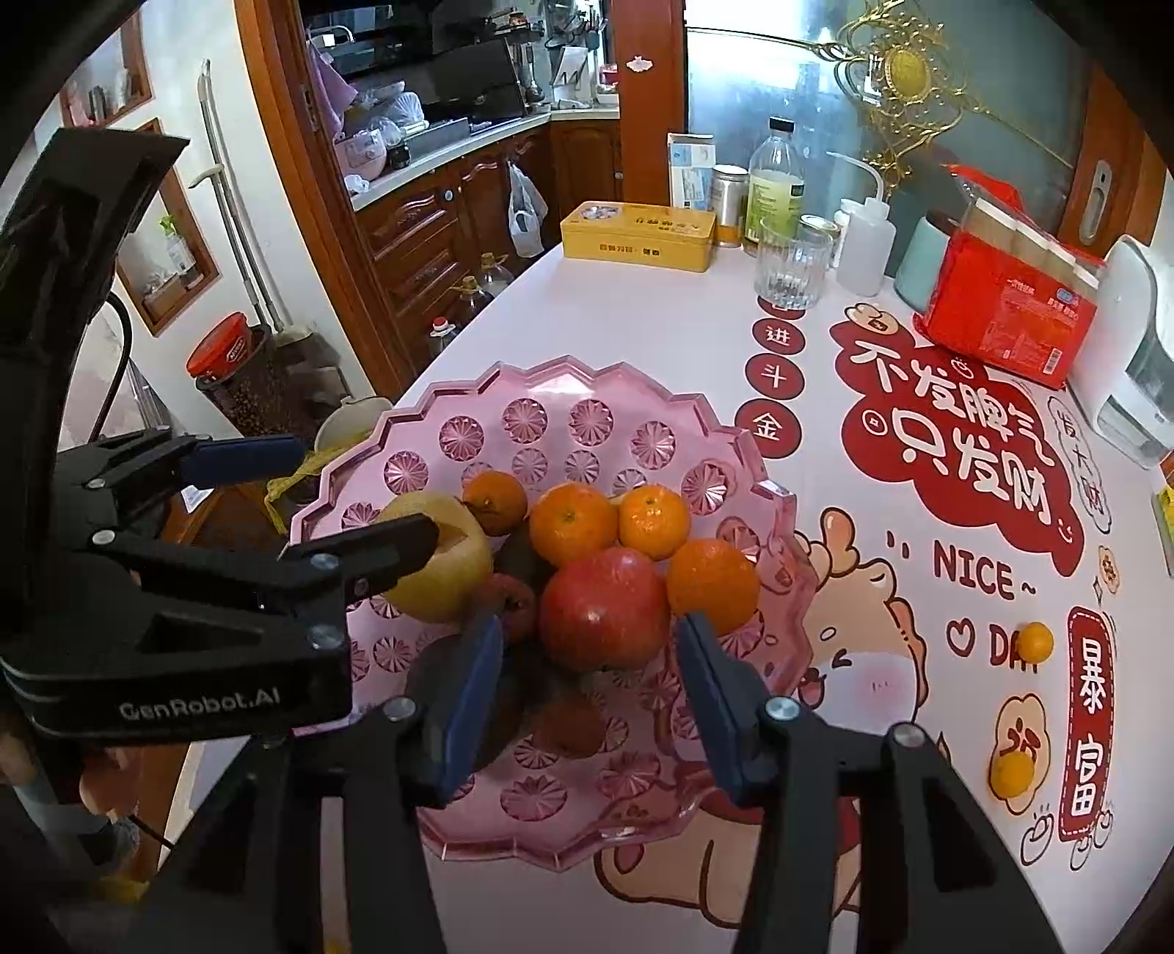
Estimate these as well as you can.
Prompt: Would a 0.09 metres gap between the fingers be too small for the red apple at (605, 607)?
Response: No

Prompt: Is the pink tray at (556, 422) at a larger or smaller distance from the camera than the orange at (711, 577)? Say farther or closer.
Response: farther

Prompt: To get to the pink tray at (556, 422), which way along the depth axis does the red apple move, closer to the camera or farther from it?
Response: farther

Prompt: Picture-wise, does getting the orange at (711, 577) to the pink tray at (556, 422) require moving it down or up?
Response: up

